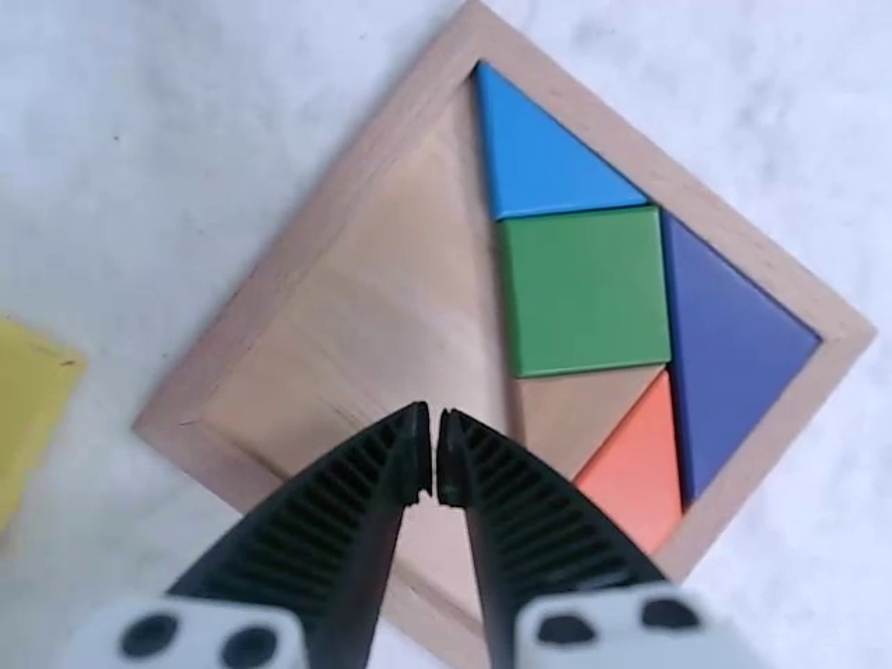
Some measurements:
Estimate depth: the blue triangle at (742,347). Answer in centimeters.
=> 14.2 cm
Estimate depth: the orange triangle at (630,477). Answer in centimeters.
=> 14.1 cm
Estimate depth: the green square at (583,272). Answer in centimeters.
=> 13.9 cm
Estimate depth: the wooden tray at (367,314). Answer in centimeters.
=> 14.4 cm
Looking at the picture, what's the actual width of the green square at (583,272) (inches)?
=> 1.4 in
